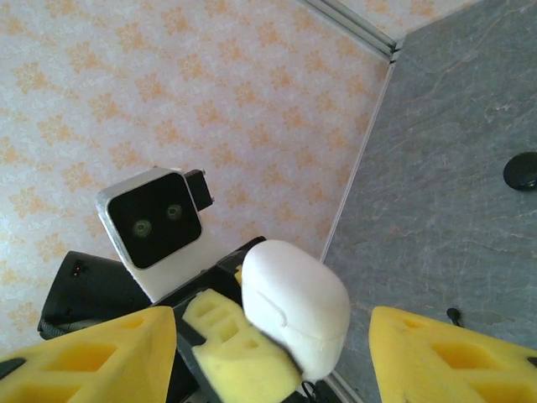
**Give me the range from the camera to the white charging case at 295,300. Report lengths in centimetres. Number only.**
10.2

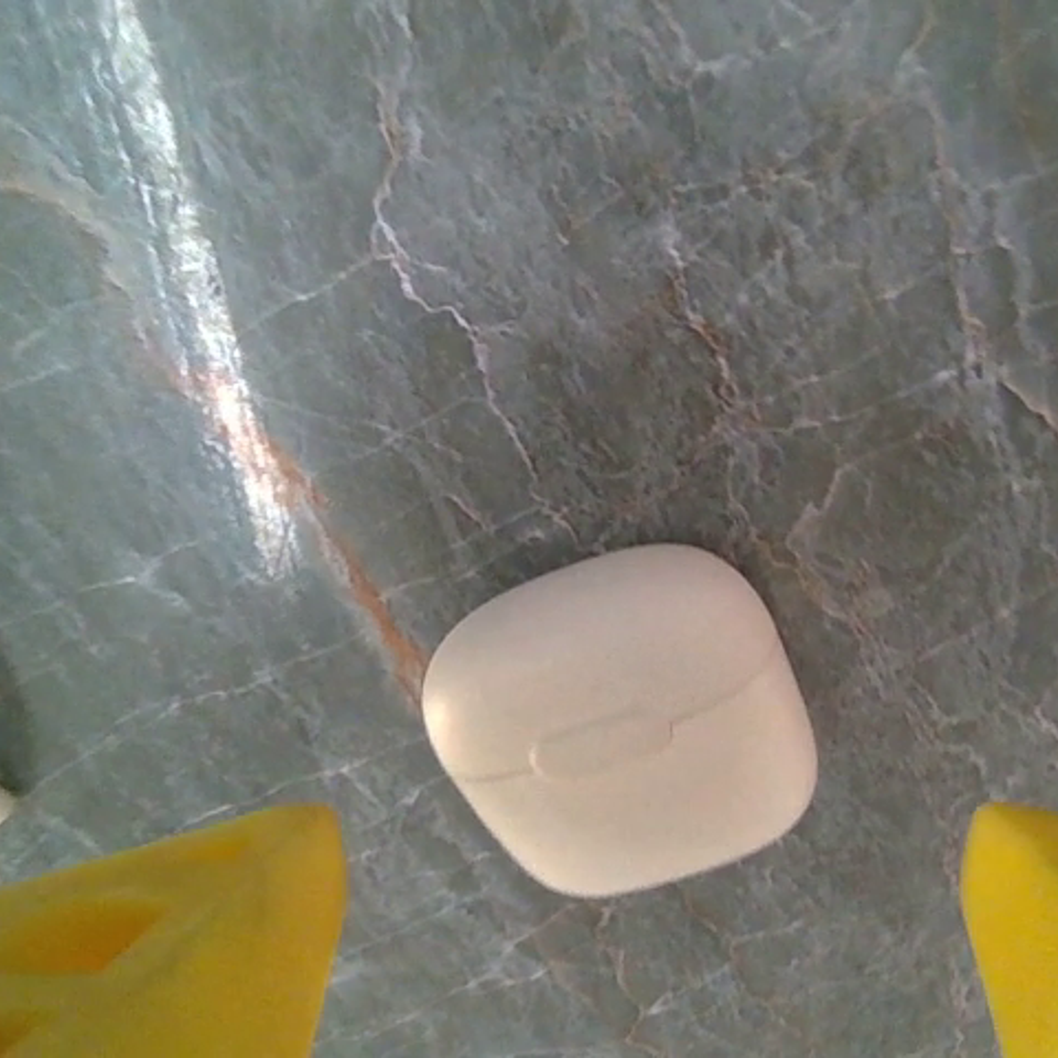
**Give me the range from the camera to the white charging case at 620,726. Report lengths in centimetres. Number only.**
9.8

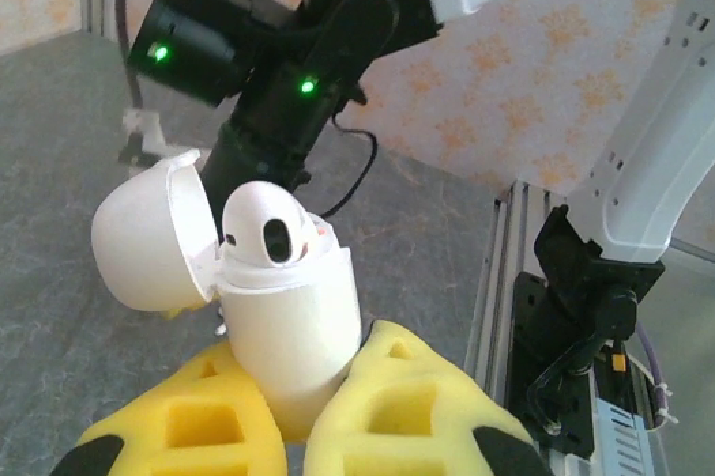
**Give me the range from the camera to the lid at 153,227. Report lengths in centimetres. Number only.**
7.2

